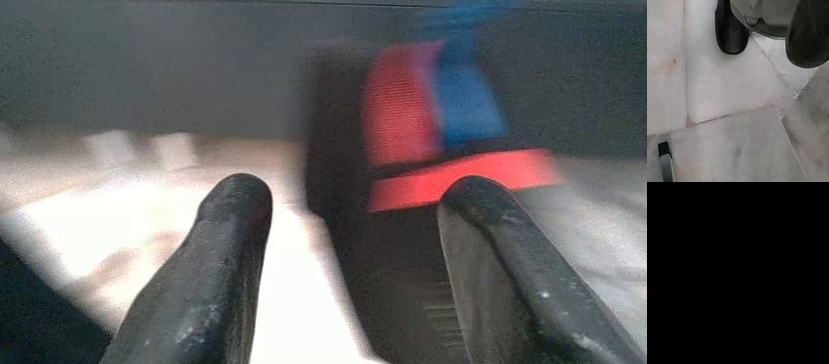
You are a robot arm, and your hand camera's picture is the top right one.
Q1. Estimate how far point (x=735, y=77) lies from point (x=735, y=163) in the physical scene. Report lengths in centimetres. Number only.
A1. 17.9

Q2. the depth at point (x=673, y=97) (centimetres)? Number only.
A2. 60.2

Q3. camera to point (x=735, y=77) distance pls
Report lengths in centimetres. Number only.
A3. 62.3

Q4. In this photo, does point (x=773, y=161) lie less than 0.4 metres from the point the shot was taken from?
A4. no

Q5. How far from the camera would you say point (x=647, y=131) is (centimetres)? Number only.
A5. 59.2

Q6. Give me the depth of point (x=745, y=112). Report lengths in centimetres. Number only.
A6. 62.7

